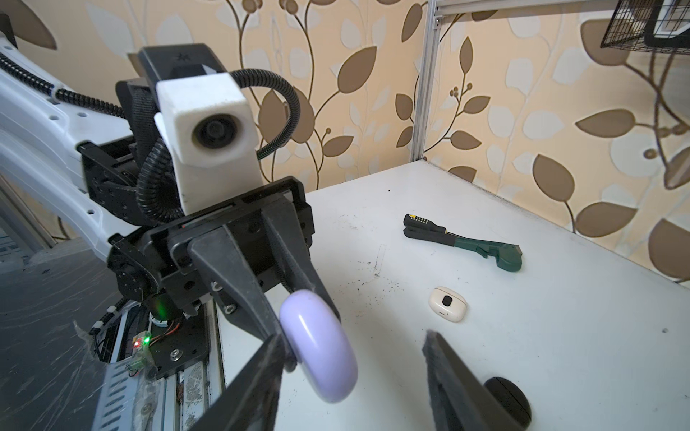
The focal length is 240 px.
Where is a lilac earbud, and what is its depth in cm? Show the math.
Location: (310, 324)
Edge pixels: (296, 356), (344, 333)
Apparent span = sqrt((344 - 296)**2 + (356 - 333)**2) = 53 px
Physical span ~ 2.3 cm
Depth = focal length * physical span / apparent span = 240 * 2.3 / 53 = 10.4 cm
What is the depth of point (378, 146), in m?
0.840
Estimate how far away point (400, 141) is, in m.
0.882
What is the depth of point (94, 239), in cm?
27.8
